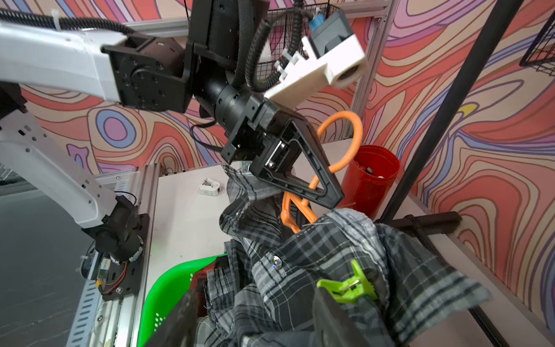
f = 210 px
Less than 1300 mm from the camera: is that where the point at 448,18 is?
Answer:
yes
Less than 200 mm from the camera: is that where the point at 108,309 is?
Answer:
no
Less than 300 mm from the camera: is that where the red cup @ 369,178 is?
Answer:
no
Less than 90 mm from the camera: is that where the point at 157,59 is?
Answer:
no
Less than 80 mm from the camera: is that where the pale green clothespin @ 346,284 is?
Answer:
no
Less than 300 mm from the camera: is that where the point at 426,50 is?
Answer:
no
